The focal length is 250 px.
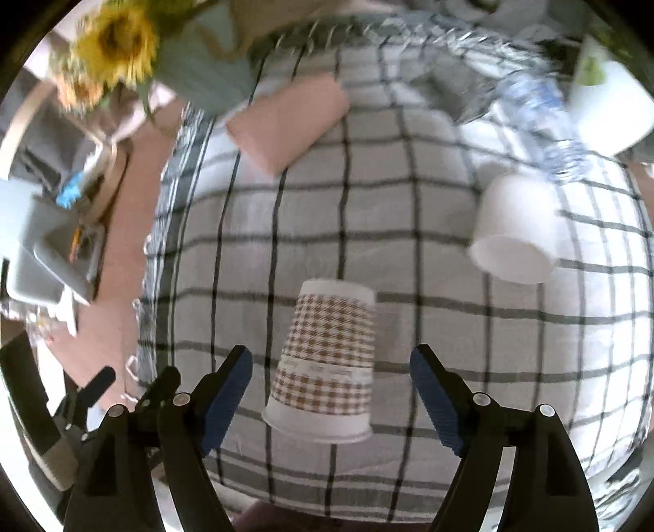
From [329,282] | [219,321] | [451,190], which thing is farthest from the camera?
[219,321]

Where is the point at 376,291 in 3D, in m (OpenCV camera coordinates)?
(0.035, 0.008, 0.193)

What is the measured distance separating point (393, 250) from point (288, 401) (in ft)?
0.44

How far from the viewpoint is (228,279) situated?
0.727ft

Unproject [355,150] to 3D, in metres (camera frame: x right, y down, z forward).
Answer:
(0.024, -0.126, 0.219)

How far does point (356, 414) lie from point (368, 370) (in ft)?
0.09

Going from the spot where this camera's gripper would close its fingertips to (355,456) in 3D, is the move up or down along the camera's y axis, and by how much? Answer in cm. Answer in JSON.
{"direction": "down", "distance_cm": 10.9}

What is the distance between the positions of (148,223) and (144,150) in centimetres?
19.1

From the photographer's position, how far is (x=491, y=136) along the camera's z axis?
19.3 cm

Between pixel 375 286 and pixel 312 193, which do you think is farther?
pixel 312 193

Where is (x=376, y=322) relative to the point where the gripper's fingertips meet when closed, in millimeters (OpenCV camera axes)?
(34, -5, 60)

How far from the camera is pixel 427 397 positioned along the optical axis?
0.09 metres

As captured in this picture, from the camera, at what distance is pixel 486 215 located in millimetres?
143

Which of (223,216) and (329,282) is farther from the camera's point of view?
(223,216)

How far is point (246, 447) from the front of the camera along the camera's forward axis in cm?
19.2

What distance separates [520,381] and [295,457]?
0.20 m

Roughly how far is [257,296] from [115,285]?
10.41 inches

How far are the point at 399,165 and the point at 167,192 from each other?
0.28m

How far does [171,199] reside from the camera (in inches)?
10.27

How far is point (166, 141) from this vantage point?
12.04 inches

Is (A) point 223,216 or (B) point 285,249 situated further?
(A) point 223,216

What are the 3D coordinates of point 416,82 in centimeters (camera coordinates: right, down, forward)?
(10.3, -23.8, 21.9)

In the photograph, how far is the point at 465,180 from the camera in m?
0.19

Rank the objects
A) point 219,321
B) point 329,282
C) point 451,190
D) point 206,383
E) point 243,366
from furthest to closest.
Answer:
point 219,321
point 451,190
point 329,282
point 243,366
point 206,383

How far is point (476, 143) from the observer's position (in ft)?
0.64

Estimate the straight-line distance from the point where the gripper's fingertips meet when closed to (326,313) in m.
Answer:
0.02

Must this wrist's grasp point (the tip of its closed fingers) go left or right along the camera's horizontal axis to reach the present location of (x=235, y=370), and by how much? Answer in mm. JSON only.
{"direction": "left", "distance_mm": 40}
